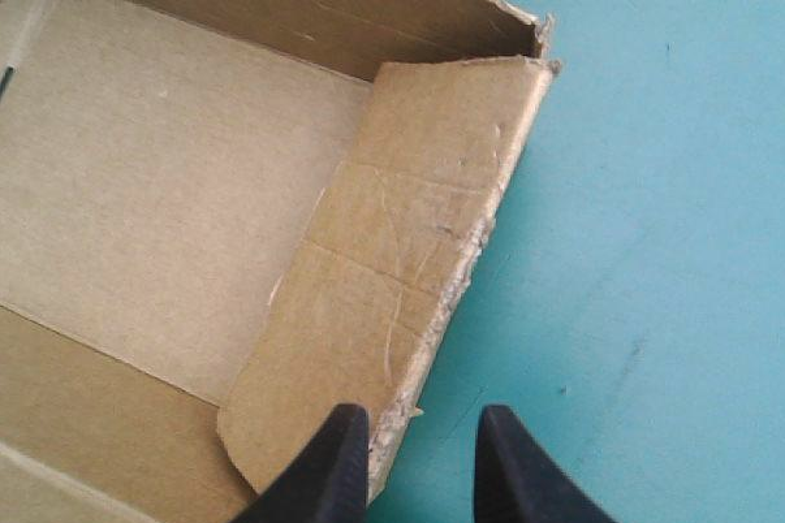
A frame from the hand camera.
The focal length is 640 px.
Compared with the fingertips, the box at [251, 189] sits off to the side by 8 centimeters left.
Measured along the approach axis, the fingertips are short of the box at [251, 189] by 20 centimeters.
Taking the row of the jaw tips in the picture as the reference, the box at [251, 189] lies above it.
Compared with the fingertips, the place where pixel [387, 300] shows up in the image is higher.
